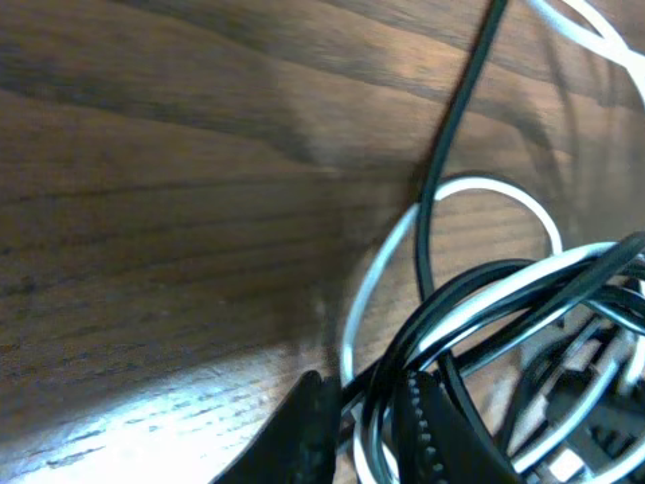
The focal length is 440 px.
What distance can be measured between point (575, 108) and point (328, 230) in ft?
0.356

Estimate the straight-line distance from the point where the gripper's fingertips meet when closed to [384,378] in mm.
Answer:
7

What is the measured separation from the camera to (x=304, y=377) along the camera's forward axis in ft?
0.291

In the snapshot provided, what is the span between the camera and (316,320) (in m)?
0.111

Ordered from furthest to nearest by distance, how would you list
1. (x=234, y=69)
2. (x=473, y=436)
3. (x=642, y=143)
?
(x=642, y=143)
(x=234, y=69)
(x=473, y=436)

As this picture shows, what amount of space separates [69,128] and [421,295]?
8.9 centimetres

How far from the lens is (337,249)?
0.110 metres

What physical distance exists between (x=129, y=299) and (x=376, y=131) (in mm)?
66

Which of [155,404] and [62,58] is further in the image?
[155,404]

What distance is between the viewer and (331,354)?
0.381ft

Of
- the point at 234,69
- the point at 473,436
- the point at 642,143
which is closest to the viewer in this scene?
the point at 473,436

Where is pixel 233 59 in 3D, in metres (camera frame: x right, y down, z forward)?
(-0.017, -0.035, 0.086)

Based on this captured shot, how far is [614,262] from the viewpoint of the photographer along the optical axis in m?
0.102

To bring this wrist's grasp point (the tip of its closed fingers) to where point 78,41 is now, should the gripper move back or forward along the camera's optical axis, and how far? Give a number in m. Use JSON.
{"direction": "back", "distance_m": 0.021}

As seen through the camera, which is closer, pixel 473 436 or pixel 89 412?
pixel 473 436

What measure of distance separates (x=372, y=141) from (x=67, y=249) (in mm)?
68

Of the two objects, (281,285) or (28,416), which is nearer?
(28,416)

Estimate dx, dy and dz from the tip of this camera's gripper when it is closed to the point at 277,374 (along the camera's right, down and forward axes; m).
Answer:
(-0.020, -0.001, 0.014)

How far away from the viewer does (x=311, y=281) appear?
108 millimetres

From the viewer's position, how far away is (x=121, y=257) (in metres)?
0.085

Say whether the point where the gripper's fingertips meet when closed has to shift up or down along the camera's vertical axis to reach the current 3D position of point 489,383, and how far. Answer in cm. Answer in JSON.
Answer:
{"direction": "down", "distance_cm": 2.0}

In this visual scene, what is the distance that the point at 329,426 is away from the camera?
0.079 meters

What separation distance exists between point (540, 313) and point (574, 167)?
0.282ft

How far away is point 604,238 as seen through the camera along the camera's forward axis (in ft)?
0.597

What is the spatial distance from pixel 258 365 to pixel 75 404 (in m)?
0.037

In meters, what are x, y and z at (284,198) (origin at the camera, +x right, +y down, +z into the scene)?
(-0.008, -0.010, 0.099)

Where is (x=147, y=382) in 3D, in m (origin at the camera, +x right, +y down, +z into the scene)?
(-0.036, 0.029, 0.093)
